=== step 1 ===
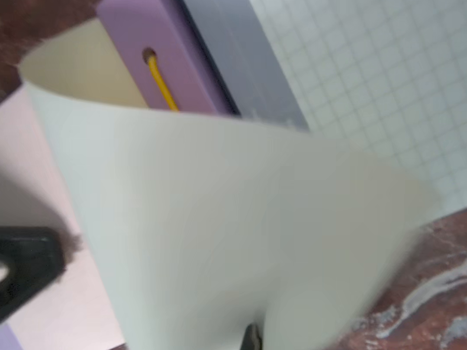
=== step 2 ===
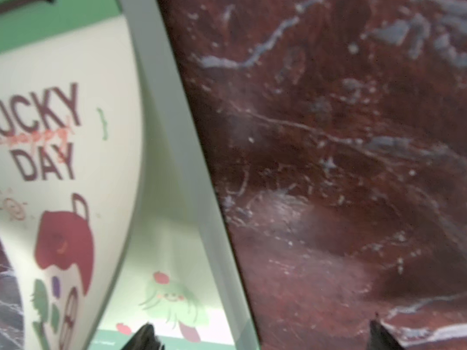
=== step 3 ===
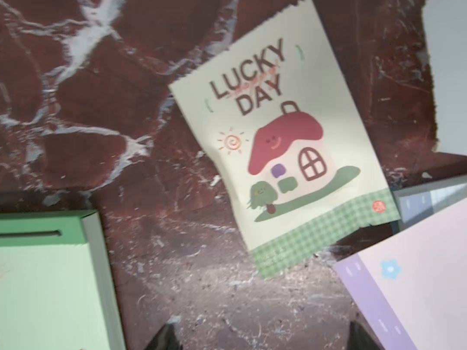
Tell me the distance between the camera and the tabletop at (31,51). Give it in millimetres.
194 millimetres
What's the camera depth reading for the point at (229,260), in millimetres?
196 millimetres
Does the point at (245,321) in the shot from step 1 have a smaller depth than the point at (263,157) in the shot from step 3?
Yep
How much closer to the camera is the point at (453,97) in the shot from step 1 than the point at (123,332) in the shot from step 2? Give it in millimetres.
64 millimetres
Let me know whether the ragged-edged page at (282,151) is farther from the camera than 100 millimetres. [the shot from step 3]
Yep
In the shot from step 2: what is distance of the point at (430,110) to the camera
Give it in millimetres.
71 millimetres
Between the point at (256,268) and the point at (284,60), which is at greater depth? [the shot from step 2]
The point at (256,268)
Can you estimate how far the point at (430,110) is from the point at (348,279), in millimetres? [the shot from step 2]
60 millimetres
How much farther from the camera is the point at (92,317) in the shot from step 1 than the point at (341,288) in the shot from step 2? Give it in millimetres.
36 millimetres
